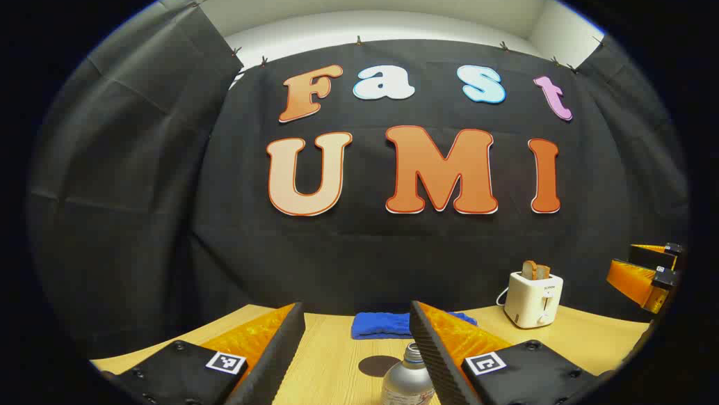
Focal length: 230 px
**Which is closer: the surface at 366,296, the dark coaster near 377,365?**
the dark coaster near 377,365

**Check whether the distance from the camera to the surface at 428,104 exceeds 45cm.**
yep

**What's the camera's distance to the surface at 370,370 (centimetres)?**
33.7cm

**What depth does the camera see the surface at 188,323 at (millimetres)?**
555mm

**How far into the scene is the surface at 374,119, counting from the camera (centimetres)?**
71.2cm

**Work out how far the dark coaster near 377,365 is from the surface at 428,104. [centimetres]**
89.5cm

